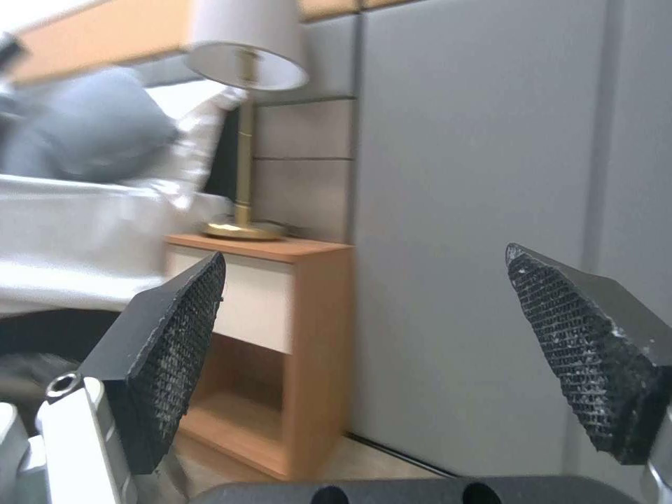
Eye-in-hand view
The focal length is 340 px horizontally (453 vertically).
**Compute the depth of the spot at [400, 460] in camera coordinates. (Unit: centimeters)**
around 89.7 cm

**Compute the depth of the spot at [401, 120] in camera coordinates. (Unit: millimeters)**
around 781 mm

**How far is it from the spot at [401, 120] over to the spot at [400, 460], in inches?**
around 25.6 in

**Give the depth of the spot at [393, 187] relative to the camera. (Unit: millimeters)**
around 809 mm

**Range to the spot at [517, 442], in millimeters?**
around 732 mm

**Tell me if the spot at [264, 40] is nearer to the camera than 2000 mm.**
yes

